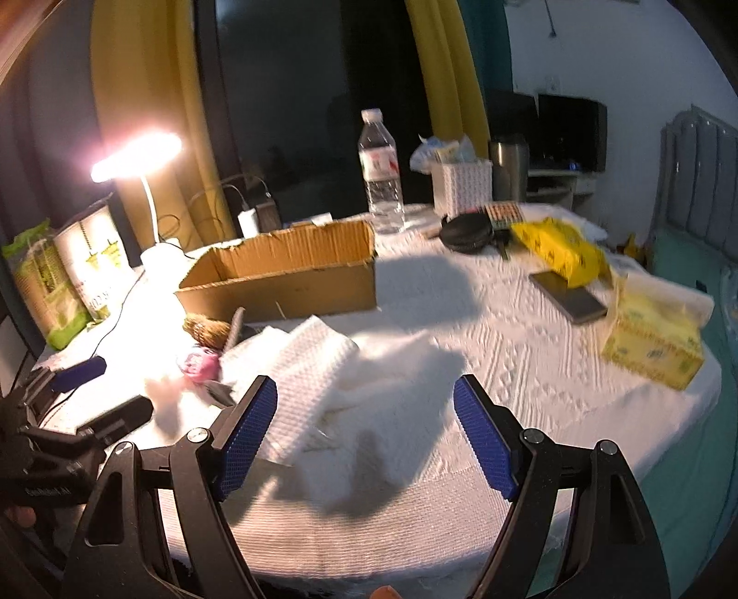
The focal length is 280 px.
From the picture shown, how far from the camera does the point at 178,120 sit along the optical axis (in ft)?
1.566

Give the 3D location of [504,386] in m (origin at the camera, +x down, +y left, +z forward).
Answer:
(0.072, -0.118, 0.213)

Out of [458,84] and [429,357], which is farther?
[458,84]

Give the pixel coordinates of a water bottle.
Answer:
(381, 171)

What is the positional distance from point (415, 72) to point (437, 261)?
0.905m

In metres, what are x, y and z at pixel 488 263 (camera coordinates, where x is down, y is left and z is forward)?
(-0.053, -0.174, 0.372)

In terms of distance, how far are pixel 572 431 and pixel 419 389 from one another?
0.137 meters

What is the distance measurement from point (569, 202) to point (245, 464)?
68.83 inches

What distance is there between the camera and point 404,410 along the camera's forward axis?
21.3 centimetres

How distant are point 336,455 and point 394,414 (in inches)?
2.22

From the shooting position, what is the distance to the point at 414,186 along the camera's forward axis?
1.040m

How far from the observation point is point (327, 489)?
0.166 metres

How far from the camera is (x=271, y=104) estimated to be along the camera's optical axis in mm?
729

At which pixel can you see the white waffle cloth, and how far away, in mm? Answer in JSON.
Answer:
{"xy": [314, 369], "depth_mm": 204}

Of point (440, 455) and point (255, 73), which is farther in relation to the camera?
point (255, 73)

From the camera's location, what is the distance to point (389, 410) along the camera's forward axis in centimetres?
21.6

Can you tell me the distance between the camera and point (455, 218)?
0.412 meters

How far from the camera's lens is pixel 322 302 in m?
0.317
